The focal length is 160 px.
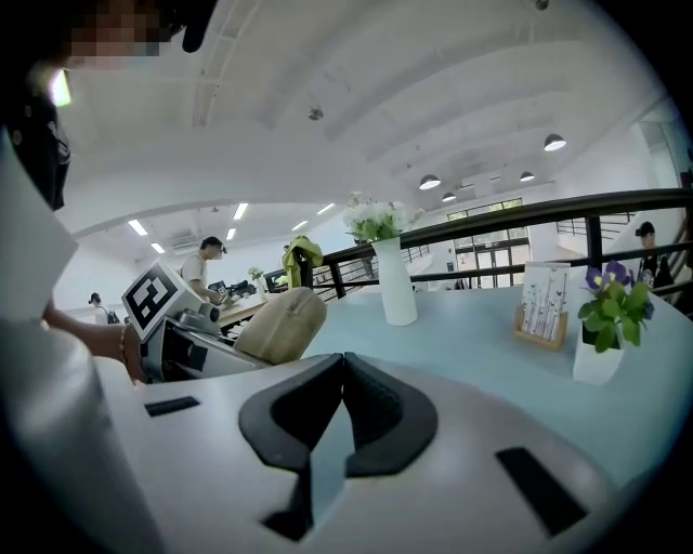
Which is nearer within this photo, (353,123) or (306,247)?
(306,247)

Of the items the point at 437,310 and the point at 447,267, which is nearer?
the point at 437,310

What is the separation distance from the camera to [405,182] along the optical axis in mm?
4408

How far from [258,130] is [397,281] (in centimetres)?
329.8

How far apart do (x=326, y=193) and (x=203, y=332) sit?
373.0 centimetres

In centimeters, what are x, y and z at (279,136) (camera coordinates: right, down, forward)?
(-116.2, -239.9, 228.6)

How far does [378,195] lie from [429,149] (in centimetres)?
184.1

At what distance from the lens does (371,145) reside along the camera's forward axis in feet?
10.65

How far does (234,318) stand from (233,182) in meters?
2.19

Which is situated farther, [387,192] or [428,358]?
[387,192]

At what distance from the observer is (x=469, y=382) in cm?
18.4

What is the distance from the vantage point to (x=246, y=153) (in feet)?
6.79

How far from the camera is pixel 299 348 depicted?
134 mm

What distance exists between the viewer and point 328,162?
3.13m

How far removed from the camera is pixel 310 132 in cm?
259.1

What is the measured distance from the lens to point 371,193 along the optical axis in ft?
13.87

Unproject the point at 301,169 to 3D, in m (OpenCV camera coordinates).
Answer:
(-0.856, -2.005, 2.817)
